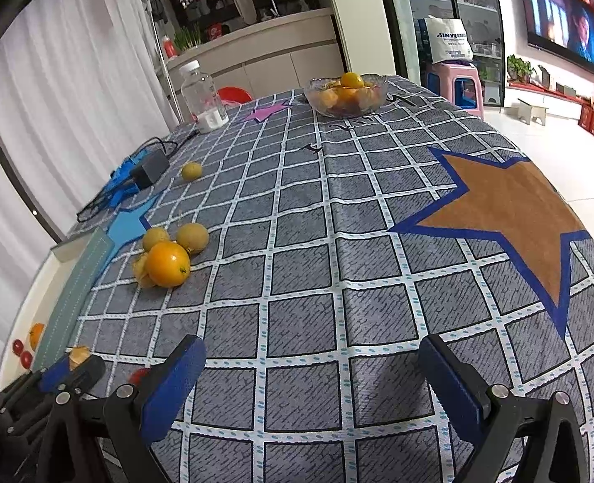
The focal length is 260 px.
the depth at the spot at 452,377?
67 millimeters.
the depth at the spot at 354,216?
181 millimeters.
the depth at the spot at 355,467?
74 millimeters.
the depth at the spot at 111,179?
427 millimeters.
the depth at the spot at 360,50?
1101 millimeters.
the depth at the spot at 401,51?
1074 millimeters.
